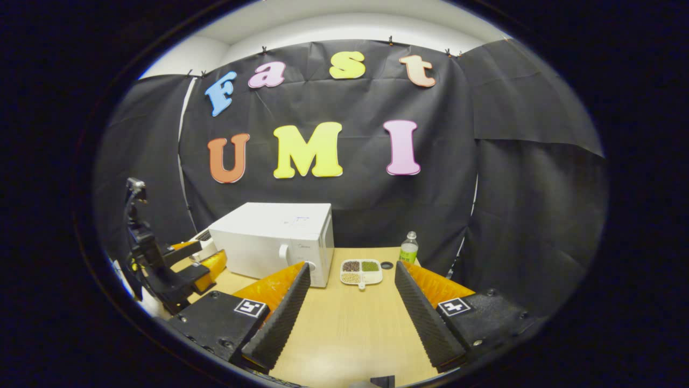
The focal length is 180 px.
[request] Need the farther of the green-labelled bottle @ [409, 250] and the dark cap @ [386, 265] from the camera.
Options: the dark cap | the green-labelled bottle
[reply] the dark cap
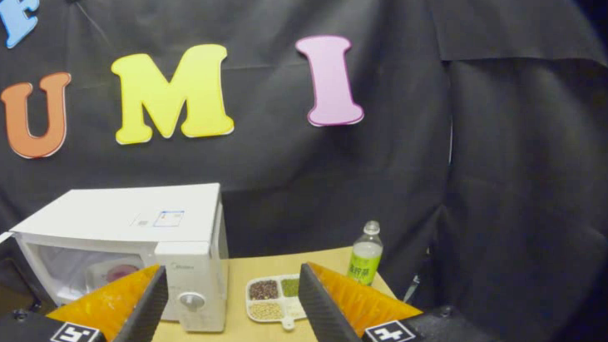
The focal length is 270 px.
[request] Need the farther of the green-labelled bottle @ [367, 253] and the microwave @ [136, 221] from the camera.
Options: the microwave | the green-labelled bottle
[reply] the green-labelled bottle
